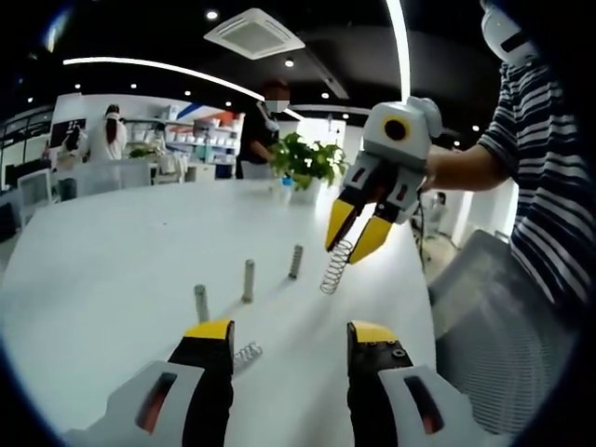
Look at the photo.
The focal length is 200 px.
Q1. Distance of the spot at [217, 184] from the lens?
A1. About 42.0 in.

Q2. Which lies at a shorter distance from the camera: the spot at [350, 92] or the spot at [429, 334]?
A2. The spot at [429, 334].

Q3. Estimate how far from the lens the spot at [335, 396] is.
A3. About 5.1 in.

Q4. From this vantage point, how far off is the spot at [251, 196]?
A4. About 34.1 in.

